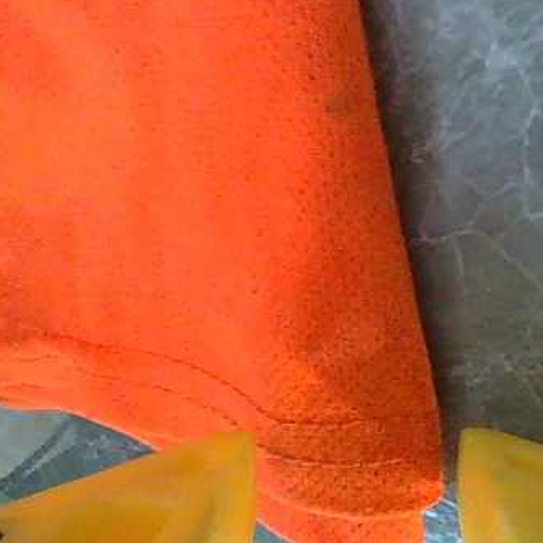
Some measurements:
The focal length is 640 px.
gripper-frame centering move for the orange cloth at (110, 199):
0.045 m to the left and 0.025 m up
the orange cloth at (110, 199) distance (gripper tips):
0.063 m
